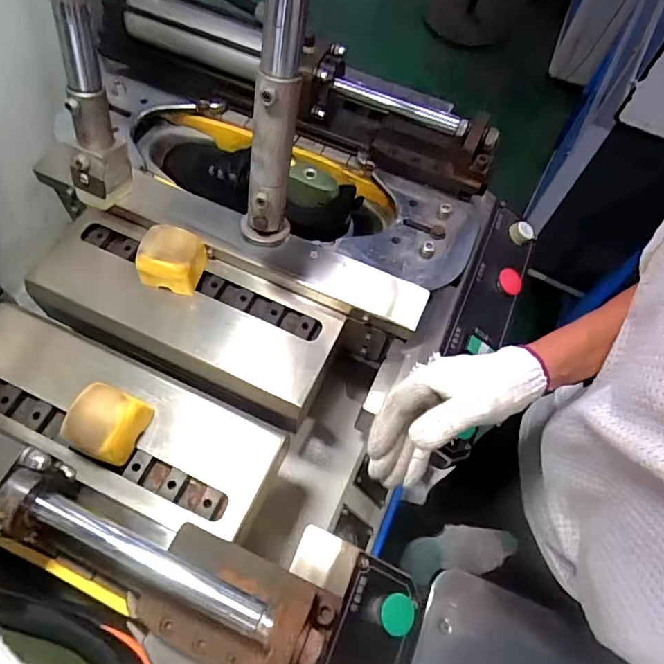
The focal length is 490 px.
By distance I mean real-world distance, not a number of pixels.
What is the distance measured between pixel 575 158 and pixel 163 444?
1.22 meters

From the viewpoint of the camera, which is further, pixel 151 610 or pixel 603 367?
pixel 603 367

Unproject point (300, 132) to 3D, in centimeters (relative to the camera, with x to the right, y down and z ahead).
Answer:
(-4.4, -27.6, 67.8)

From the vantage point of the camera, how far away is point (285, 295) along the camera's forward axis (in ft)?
1.88

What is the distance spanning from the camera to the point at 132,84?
681 mm

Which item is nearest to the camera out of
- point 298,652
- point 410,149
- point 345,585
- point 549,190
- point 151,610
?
point 298,652

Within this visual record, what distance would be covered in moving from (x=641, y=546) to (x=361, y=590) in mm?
287

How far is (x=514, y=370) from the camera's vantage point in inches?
16.99

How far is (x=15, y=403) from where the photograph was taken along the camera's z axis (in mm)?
505

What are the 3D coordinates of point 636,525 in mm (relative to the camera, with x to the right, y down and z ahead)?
(220, 140, 362)

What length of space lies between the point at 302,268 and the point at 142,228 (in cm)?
20.5

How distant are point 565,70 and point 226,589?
8.002ft

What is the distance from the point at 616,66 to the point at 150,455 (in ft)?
5.24

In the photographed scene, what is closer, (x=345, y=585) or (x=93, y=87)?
(x=93, y=87)

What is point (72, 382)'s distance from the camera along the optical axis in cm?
50.3

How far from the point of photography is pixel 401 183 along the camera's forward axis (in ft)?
2.11

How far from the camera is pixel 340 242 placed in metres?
0.59

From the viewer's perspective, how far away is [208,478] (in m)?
0.48

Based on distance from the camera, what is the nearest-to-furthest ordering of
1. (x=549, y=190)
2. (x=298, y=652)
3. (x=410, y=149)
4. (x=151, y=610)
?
(x=298, y=652) < (x=151, y=610) < (x=410, y=149) < (x=549, y=190)

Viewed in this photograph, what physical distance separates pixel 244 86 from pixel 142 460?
490 mm

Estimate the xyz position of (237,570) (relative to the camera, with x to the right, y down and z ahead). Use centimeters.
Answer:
(-7.9, 20.0, 40.9)

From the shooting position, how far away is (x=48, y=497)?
381 mm

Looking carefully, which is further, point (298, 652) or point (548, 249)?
point (548, 249)
